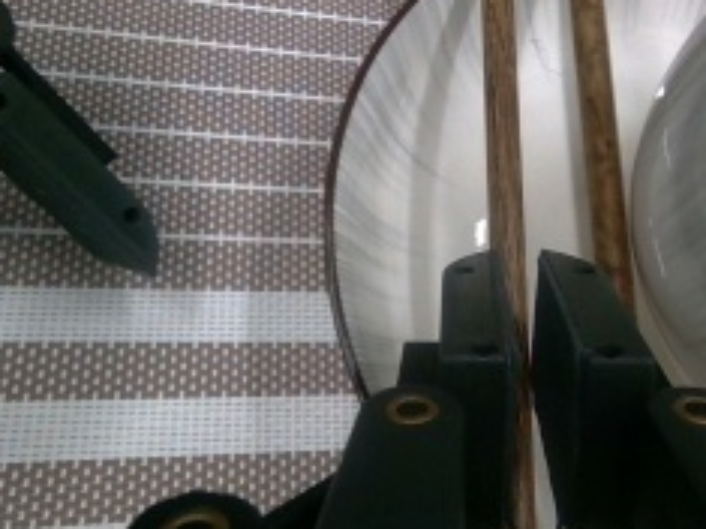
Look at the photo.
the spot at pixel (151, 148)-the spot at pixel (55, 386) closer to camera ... spot at pixel (55, 386)
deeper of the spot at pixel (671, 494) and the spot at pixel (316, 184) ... spot at pixel (316, 184)
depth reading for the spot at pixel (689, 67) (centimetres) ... 10
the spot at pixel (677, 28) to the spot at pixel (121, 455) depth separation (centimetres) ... 4
